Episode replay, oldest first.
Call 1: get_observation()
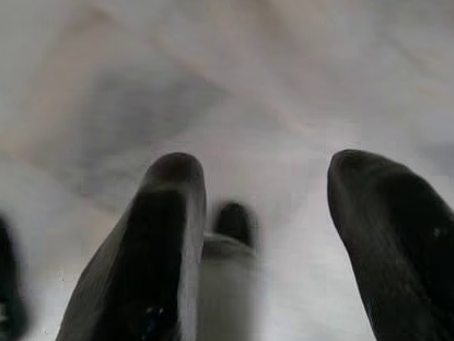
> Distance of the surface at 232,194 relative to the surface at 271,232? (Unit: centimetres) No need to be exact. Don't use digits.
eight centimetres
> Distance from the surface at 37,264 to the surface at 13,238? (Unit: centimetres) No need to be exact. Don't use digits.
five centimetres
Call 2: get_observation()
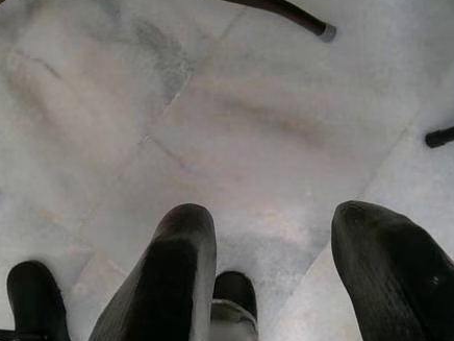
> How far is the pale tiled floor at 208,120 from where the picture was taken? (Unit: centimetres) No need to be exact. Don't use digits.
sixty-eight centimetres
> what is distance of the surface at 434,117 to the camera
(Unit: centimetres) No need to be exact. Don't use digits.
sixty-seven centimetres
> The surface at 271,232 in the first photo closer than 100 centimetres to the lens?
yes
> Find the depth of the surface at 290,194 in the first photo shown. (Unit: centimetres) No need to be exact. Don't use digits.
sixty-four centimetres
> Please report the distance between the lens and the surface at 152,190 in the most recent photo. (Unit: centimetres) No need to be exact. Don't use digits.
sixty-six centimetres
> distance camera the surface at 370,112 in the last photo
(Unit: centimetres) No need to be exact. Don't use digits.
sixty-seven centimetres
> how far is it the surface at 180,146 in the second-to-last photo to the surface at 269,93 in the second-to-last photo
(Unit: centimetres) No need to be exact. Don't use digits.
fifteen centimetres
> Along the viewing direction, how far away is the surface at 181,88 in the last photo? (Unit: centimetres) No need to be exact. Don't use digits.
sixty-nine centimetres
